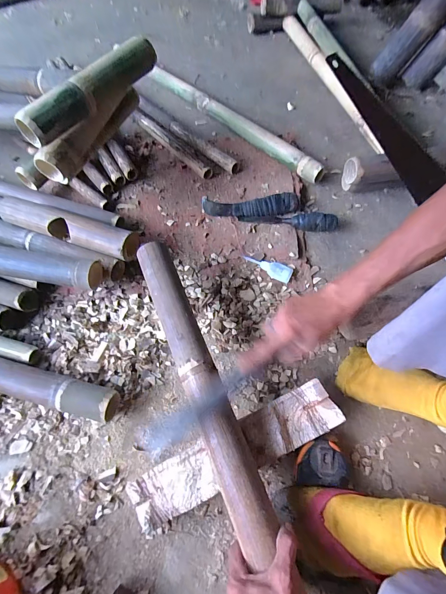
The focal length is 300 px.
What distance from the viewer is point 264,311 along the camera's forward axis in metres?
0.546

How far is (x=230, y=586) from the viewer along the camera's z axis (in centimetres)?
30.8

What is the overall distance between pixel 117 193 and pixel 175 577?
68.3 cm

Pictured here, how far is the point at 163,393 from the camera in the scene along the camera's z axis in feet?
1.597

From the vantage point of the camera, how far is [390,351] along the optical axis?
0.296 m

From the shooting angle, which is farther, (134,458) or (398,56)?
(398,56)

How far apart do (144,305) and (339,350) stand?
35.8 centimetres

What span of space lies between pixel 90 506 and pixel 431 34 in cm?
118.5

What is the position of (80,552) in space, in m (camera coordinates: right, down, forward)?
(-0.186, 0.334, 0.390)

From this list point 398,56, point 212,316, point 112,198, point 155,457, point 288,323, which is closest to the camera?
point 288,323

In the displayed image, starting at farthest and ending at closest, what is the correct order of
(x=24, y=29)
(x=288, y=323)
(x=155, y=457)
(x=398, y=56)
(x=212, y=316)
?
1. (x=24, y=29)
2. (x=398, y=56)
3. (x=212, y=316)
4. (x=155, y=457)
5. (x=288, y=323)

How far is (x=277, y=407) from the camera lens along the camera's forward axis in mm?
438

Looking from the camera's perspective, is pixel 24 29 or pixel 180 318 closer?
pixel 180 318

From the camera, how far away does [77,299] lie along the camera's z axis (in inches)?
22.02

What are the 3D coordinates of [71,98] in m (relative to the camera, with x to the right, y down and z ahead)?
(-0.232, -0.303, 0.457)

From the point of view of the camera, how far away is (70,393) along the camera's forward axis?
0.434 m

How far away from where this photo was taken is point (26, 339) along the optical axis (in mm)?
523

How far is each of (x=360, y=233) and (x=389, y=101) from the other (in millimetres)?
461

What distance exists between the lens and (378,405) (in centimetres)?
46.2

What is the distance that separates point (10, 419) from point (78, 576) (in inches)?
9.26

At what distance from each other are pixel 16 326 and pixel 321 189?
67.5 centimetres

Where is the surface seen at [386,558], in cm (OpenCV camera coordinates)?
(19.1, 30.5, 34.8)

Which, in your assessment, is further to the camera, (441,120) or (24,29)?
(24,29)
